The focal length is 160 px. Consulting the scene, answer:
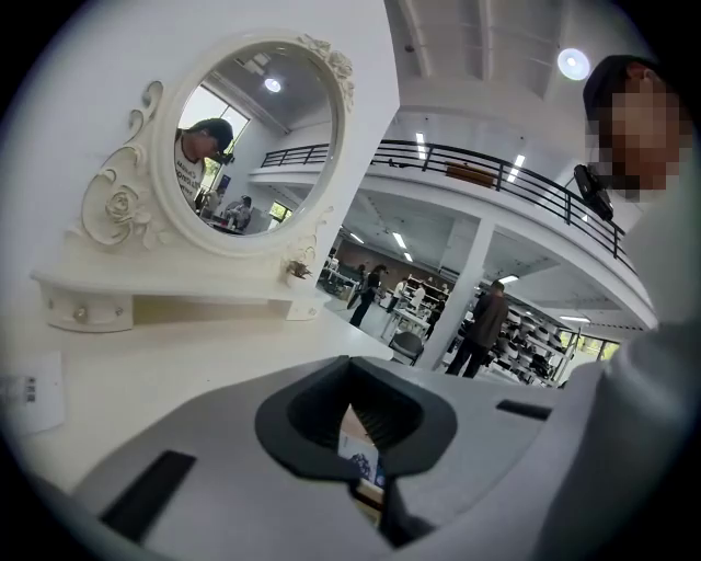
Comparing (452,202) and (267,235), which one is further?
(452,202)

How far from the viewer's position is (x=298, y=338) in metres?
0.432

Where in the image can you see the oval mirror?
(257,137)

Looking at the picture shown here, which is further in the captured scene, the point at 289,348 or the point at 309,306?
the point at 309,306

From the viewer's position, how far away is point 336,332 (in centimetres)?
57.5

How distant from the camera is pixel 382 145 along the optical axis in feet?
9.088

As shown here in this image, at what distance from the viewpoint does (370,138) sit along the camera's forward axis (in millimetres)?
616

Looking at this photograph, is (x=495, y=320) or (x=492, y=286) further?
(x=492, y=286)

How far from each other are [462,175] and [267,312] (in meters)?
3.154

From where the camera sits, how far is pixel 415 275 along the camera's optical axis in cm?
479.7

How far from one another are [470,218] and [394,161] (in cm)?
175.9

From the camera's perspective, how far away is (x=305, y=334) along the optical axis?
0.466 metres

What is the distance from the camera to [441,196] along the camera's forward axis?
6.799ft

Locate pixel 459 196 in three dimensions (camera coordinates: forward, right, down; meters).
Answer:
(1.953, 1.596, -1.174)

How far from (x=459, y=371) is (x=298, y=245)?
7.427ft

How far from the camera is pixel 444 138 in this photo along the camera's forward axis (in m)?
2.999

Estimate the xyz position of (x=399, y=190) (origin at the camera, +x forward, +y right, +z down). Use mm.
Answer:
(2381, 819, -1413)

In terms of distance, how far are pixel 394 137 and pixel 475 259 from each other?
13.079 ft
